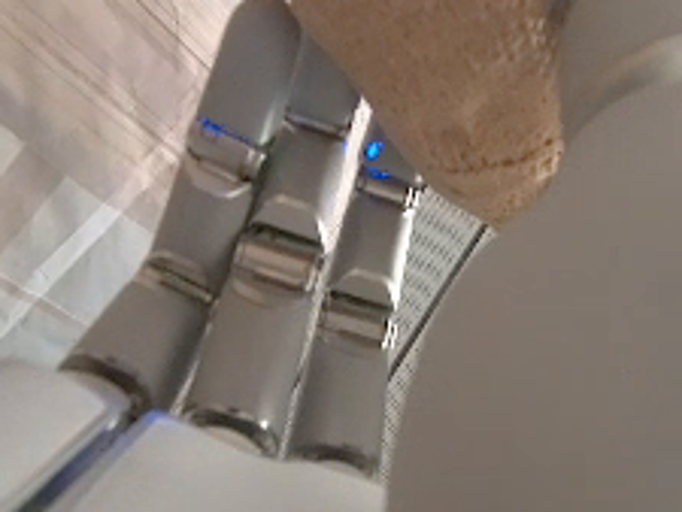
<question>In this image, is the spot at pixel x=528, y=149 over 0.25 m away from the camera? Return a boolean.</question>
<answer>false</answer>
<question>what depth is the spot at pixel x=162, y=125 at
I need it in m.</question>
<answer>about 0.483 m</answer>
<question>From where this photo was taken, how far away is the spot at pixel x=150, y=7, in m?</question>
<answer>about 0.449 m</answer>
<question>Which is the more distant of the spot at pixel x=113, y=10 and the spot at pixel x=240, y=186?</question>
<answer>the spot at pixel x=113, y=10</answer>
